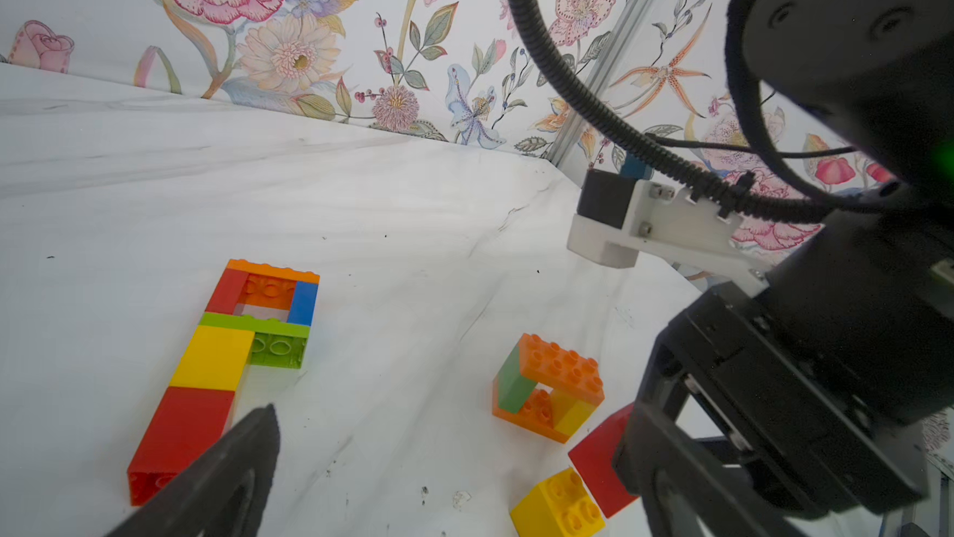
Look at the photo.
Side of the orange brick located at x=552, y=366 with respect to the end effector: left or right? Right
Side of the yellow brick located at x=214, y=359 with respect to the end effector: left or right? Left
Is the gripper going to be short of the orange brick located at x=552, y=366 even after moving 20cm in the direction it points? True or false? False
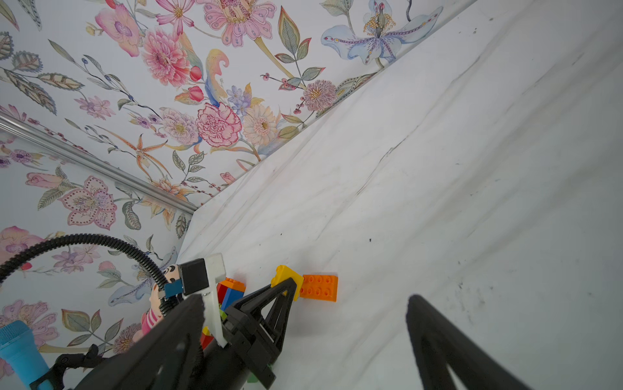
Side of the orange brick located at x=319, y=287 with respect to the end effector: left or right? Right
Is the gripper going to be short of the orange brick located at x=319, y=287 even after moving 40cm in the direction it points? True or false? False
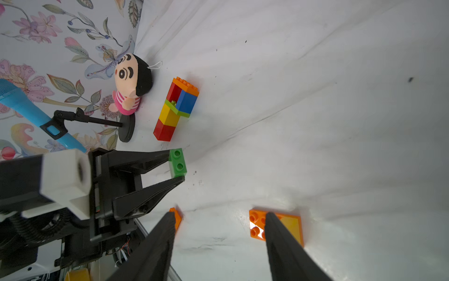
Side of the yellow brick located at x=169, y=118 with respect to the end effector: left or right? Left
Is the gripper going to be short of the yellow brick located at x=169, y=118 even after moving 60cm in the direction it points? True or false? False
